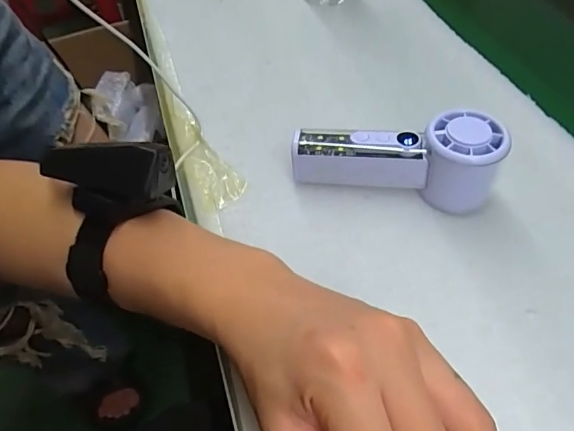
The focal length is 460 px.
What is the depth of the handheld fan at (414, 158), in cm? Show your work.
Endpoints: (291, 156), (507, 156)
True size ≈ 16.1 cm
Size in the image = 507 - 291 = 216 px
Distance = focal length * true size / size in the image = 460 * 16.1 / 216 = 34.3 cm
